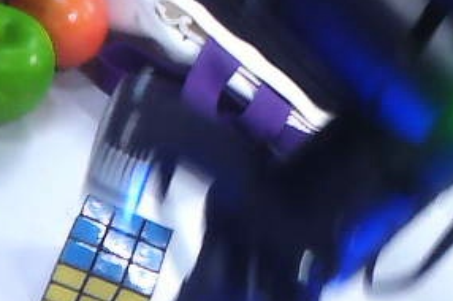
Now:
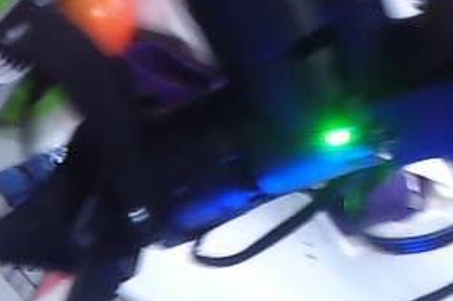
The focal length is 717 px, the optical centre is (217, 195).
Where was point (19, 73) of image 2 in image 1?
moved
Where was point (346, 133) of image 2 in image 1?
moved
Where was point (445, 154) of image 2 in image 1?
moved
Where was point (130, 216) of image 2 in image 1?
moved
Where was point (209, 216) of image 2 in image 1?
moved
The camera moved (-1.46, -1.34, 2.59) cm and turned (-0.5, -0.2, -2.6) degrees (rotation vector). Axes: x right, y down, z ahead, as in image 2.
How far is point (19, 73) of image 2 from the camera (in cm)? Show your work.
Same point in image 1: it moved, so can't triangulate
Depth ≈ 29.2 cm
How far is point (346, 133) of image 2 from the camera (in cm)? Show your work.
Same point in image 1: it moved, so can't triangulate
Depth ≈ 27.8 cm
